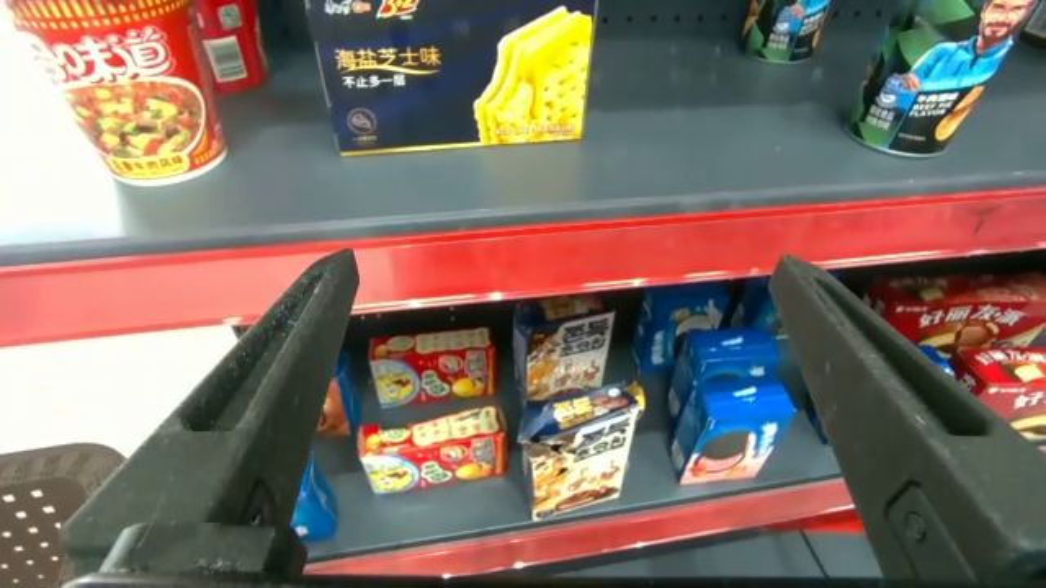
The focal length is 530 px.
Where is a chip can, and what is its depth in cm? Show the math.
Location: (782, 31)
Opposite edges: (744, 31), (822, 31)
Apparent span = 822 - 744 = 78 px
Physical span ≈ 6.4 cm
Depth = focal length * physical span / apparent span = 530 * 6.4 / 78 = 43.5 cm
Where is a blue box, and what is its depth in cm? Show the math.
Location: (736, 417)
Opposite edges: (674, 435), (786, 425)
Apparent span = sqrt((786 - 674)^2 + (435 - 425)^2) = 112 px
Physical span ≈ 11.7 cm
Depth = focal length * physical span / apparent span = 530 * 11.7 / 112 = 55.4 cm
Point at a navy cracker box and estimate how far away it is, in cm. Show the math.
Location: (451, 74)
Opposite edges: (322, 77), (587, 77)
Apparent span = 587 - 322 = 265 px
Physical span ≈ 15.4 cm
Depth = focal length * physical span / apparent span = 530 * 15.4 / 265 = 30.8 cm
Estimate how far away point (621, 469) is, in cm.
56.4
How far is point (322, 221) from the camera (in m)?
0.279
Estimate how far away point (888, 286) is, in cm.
70.8
